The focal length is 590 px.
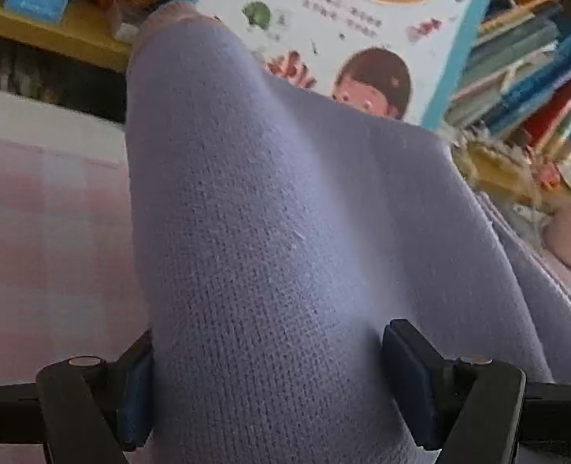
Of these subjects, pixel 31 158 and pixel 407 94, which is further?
pixel 407 94

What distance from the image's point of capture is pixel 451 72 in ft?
1.508

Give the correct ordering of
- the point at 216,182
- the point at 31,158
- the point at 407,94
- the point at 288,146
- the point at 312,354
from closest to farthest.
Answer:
the point at 312,354, the point at 216,182, the point at 288,146, the point at 31,158, the point at 407,94

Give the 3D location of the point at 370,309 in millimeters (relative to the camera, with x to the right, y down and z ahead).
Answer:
(21, 19, 144)

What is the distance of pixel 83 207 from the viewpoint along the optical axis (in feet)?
0.975

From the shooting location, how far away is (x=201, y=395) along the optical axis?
0.111m

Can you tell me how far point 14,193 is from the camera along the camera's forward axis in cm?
27.5

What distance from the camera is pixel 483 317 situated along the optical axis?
0.572 ft

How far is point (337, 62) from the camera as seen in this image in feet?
1.353

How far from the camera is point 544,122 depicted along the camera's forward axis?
624 millimetres

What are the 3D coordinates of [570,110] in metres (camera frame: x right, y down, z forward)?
(0.335, -0.138, 0.624)

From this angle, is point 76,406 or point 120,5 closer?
point 76,406

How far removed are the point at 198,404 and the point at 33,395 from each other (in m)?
0.033

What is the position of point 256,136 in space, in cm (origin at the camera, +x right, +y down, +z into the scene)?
(-0.8, -2.6, 16.1)

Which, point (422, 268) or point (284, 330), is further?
point (422, 268)

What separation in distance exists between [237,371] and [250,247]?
1.16 inches

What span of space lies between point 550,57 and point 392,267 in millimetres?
517

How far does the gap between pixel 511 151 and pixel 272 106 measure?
1.624 ft

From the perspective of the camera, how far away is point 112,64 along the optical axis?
0.372 meters

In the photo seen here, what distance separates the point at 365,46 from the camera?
41.7 centimetres

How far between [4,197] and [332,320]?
21.1 cm

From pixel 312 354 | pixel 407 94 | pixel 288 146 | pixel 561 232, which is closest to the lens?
pixel 312 354

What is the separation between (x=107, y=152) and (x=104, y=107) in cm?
7.1
